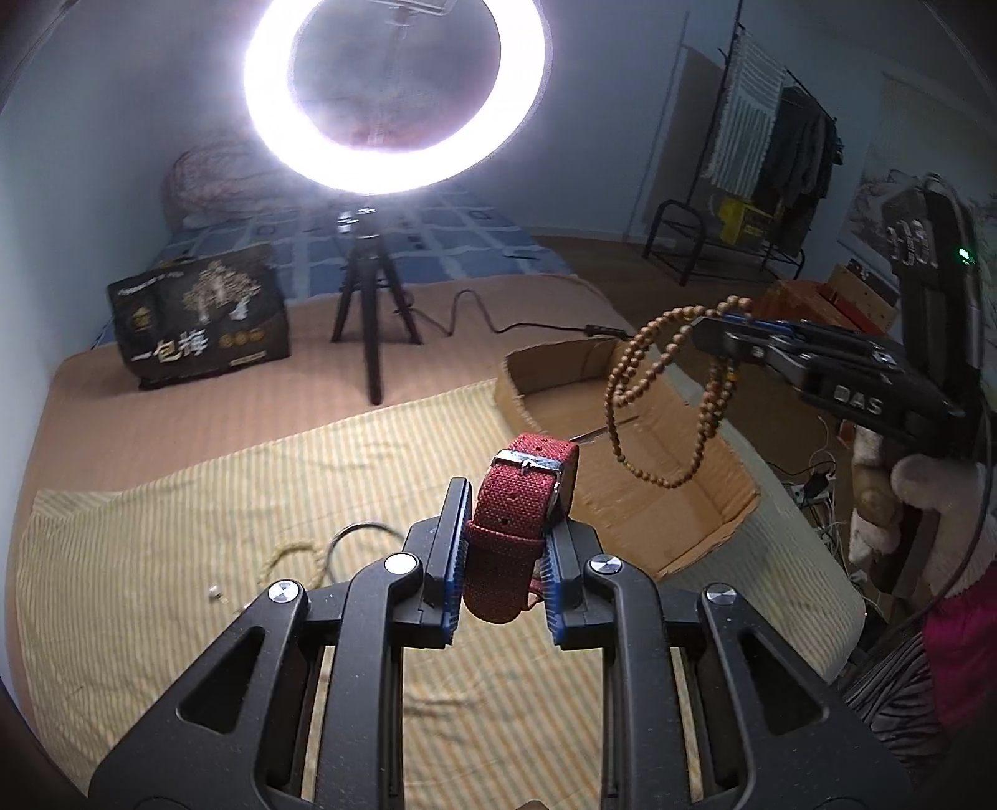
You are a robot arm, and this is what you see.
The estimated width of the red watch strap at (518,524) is 20 mm.
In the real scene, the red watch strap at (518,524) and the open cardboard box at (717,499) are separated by 345 mm, point to point.
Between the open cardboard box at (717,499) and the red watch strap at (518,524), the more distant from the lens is the open cardboard box.
